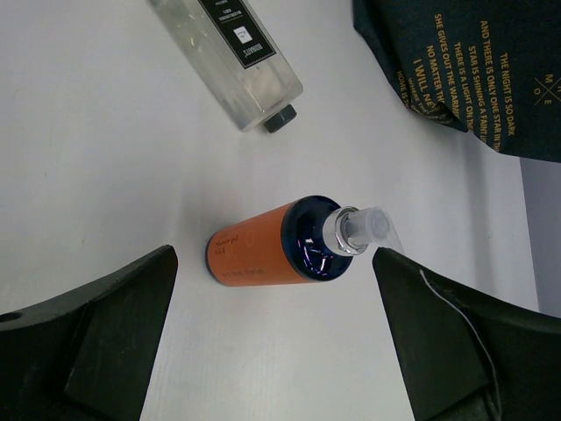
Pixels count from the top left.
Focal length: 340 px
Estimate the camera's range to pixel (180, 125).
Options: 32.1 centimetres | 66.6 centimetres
32.1 centimetres
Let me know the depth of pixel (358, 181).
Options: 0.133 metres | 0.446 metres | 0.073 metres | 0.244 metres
0.446 metres
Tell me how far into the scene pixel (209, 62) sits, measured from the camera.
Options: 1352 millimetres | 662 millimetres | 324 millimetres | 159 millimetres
324 millimetres
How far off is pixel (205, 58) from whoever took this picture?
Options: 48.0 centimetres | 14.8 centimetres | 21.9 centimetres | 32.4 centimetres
32.4 centimetres
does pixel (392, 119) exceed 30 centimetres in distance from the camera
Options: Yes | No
Yes
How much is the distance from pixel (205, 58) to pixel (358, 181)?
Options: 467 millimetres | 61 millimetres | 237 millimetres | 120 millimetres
237 millimetres
